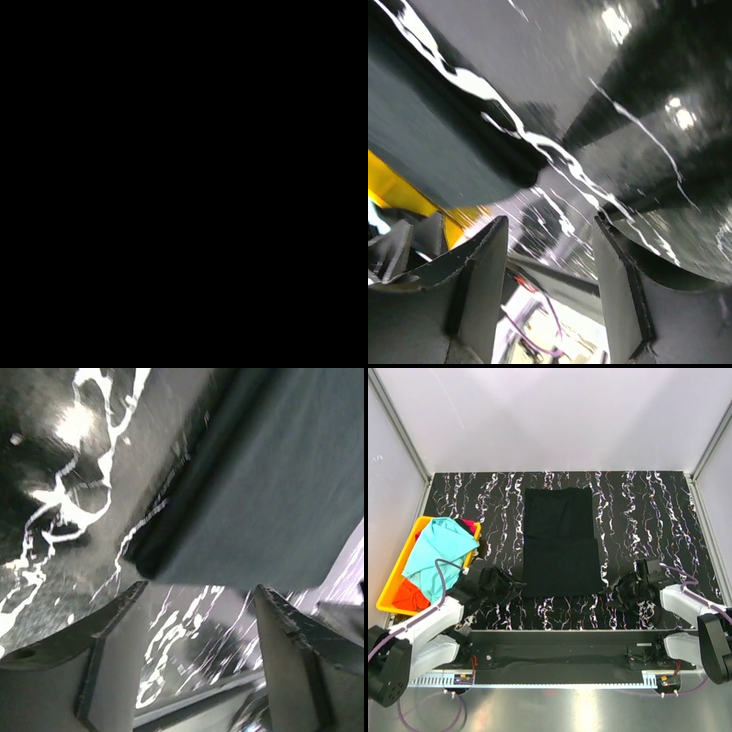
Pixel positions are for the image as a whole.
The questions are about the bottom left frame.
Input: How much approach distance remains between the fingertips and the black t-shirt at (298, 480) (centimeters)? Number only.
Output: 10.1
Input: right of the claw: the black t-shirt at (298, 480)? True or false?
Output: true
